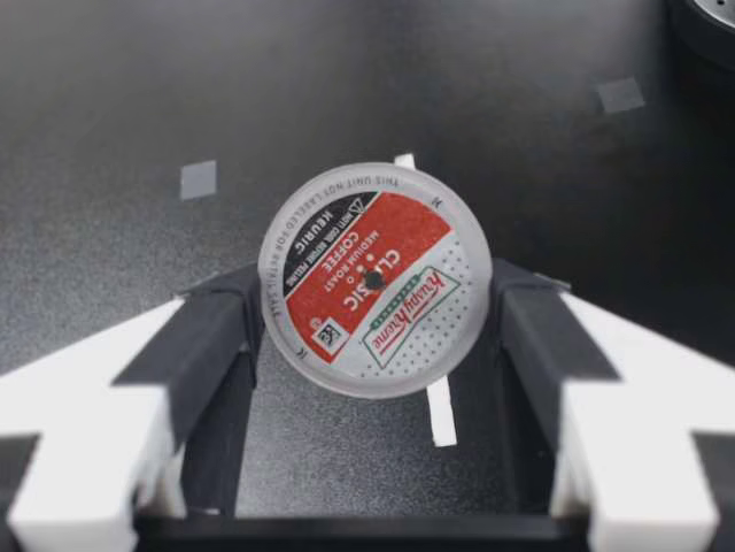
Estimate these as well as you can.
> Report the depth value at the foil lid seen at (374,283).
Roughly 4.8 in
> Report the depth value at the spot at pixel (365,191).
Roughly 4.8 in
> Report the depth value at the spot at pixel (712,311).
Roughly 11.6 in
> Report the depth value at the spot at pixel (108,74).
Roughly 17.0 in
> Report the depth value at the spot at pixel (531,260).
Roughly 12.7 in
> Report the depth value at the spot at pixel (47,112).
Roughly 16.8 in
